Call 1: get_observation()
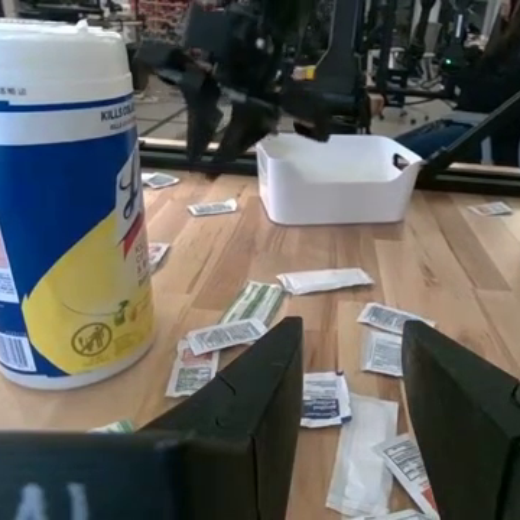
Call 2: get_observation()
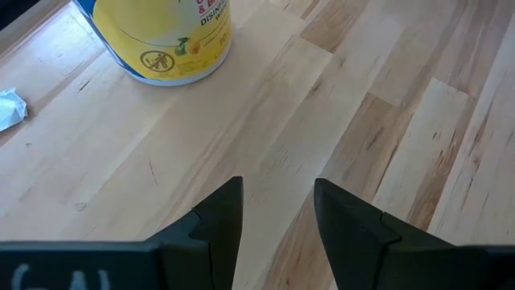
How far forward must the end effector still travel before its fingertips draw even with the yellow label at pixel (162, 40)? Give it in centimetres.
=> 9.1
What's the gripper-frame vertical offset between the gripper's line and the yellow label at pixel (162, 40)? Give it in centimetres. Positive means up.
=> +6.3
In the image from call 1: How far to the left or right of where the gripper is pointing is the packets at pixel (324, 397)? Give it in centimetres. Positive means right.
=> -0.8
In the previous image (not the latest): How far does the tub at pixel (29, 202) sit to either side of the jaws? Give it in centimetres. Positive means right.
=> -16.6
